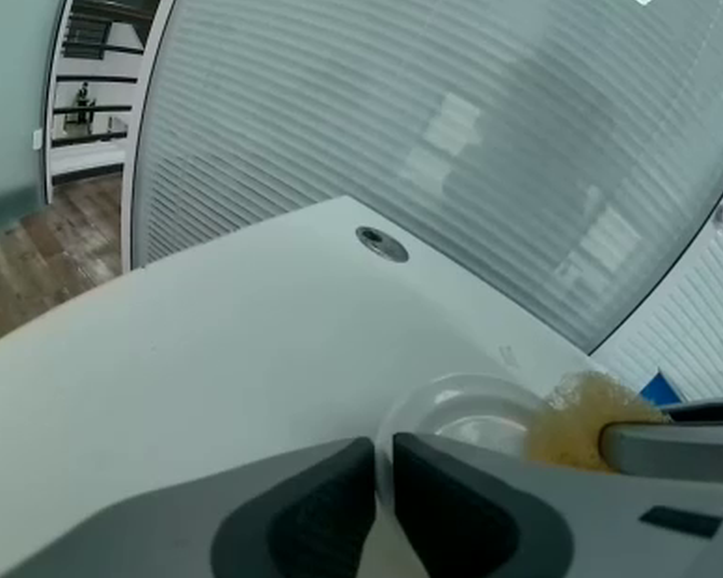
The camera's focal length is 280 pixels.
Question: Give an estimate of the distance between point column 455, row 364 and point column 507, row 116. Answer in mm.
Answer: 346 mm

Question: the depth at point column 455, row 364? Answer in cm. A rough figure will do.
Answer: 20 cm

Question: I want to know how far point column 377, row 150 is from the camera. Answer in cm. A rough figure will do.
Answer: 40 cm

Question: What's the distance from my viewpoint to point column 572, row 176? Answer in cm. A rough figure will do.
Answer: 32 cm

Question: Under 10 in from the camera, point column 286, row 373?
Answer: yes

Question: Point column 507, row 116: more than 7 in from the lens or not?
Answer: yes

